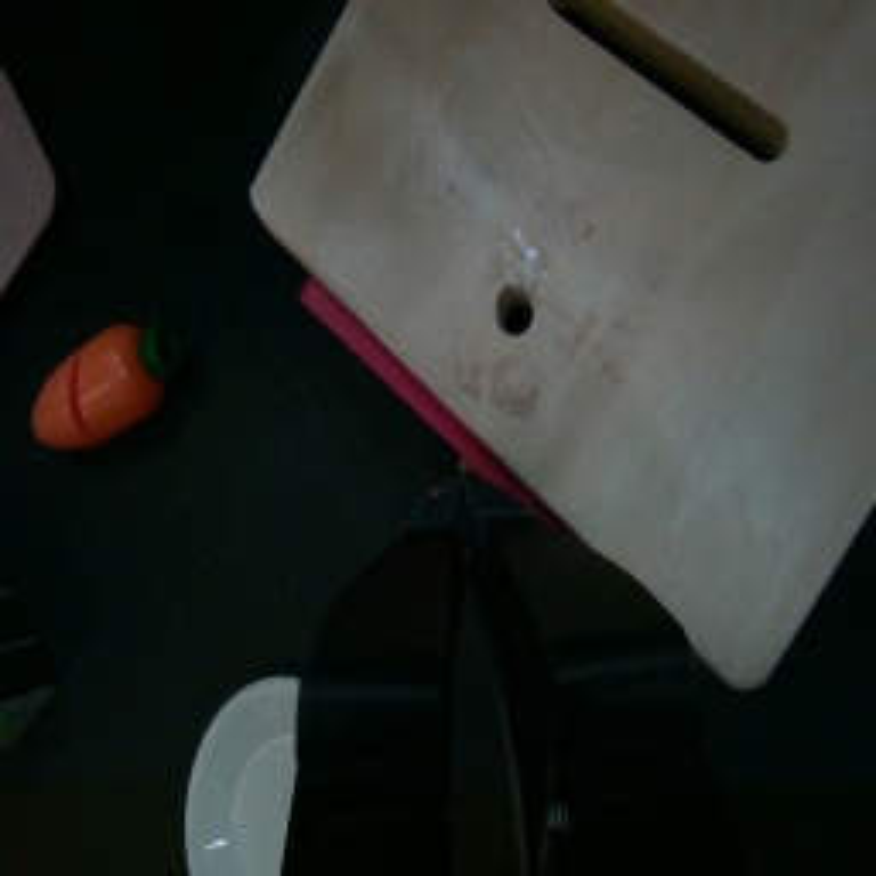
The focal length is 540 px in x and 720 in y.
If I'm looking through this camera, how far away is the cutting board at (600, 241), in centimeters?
12.1 cm

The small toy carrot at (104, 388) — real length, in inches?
3.0 in

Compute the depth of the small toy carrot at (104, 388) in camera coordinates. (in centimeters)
24.8 cm

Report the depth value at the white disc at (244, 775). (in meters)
0.243 m

